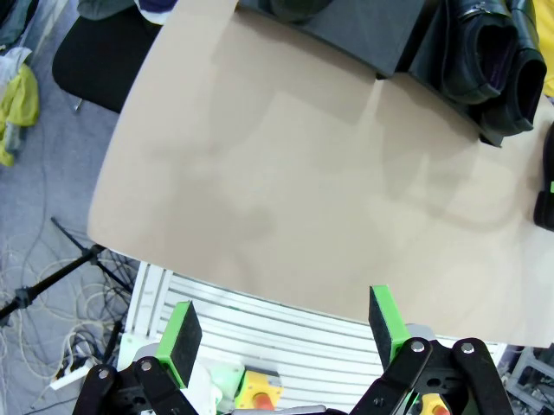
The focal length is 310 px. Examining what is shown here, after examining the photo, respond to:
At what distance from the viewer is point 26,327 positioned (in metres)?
1.10

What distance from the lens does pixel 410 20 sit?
0.34m

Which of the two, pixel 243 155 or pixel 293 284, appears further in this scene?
pixel 293 284

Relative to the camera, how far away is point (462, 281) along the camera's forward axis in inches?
19.84

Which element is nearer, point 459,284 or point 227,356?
point 459,284

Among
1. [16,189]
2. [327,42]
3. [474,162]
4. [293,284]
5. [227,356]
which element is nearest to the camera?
[327,42]

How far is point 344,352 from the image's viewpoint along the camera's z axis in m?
0.62

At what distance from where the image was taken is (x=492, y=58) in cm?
31.7

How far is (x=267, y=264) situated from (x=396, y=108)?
0.29m

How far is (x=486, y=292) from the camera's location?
0.53 meters

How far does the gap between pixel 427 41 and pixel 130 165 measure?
1.397 feet

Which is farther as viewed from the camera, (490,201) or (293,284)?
(490,201)

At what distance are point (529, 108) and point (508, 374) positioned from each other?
255.4cm

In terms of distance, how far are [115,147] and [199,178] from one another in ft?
0.39

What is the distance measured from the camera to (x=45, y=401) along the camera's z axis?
1.14 m

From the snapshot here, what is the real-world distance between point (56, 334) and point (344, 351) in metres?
1.34

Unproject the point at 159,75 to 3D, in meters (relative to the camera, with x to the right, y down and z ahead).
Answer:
(-0.157, -0.176, 0.357)

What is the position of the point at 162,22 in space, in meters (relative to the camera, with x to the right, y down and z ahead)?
(-0.380, -0.607, 0.823)

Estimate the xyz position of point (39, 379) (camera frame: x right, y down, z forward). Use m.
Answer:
(-1.283, 0.884, 1.127)

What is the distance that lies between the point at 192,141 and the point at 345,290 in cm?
29.9

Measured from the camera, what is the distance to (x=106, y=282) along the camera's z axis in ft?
3.86

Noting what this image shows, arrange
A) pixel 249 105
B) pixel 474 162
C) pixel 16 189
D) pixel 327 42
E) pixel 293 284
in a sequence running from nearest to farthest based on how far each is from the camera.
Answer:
pixel 327 42 < pixel 249 105 < pixel 293 284 < pixel 474 162 < pixel 16 189

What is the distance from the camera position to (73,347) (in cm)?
114.5
